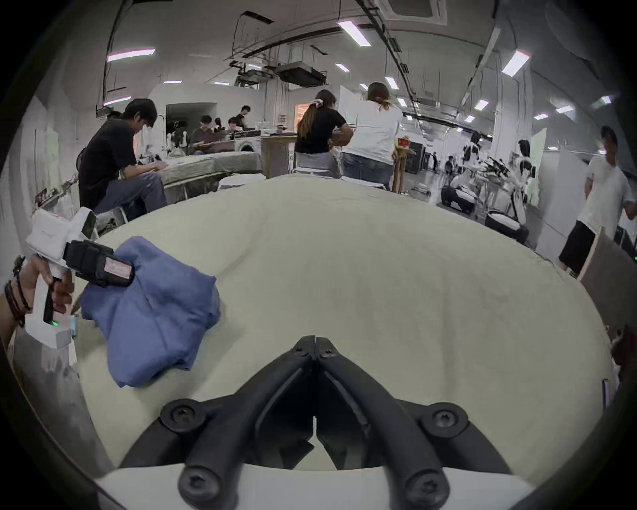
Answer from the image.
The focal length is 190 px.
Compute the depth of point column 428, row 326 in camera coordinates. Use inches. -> 8.5 in
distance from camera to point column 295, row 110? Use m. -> 5.777 m
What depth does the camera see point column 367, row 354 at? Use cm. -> 18.5 cm
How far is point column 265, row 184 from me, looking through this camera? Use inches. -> 32.2 in
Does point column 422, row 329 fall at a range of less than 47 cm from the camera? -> yes
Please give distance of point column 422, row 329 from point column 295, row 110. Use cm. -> 795.0 cm
